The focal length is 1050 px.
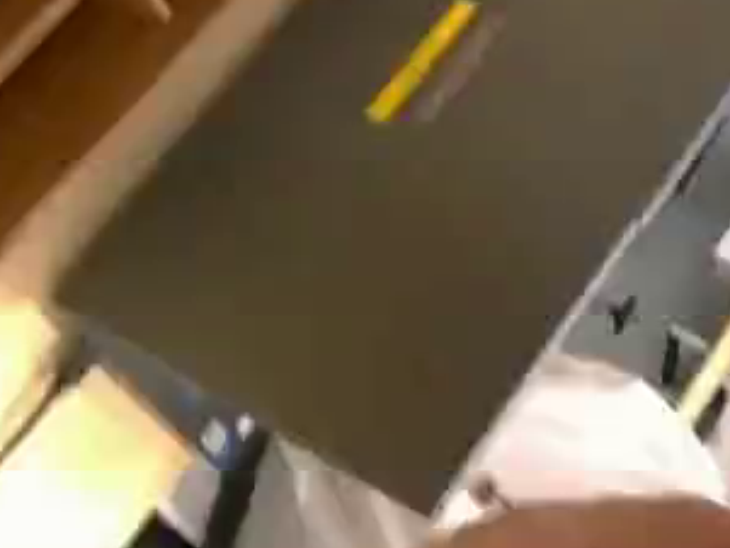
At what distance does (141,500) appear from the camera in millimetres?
692

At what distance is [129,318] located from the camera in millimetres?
476

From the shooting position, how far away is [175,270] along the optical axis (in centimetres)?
47.8

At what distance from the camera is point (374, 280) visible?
1.383ft

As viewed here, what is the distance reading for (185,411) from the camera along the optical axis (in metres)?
0.673

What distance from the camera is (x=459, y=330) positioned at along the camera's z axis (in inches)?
15.29

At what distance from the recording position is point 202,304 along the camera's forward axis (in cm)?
46.0

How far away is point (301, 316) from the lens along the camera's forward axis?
430 millimetres

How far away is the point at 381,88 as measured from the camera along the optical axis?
0.480 m
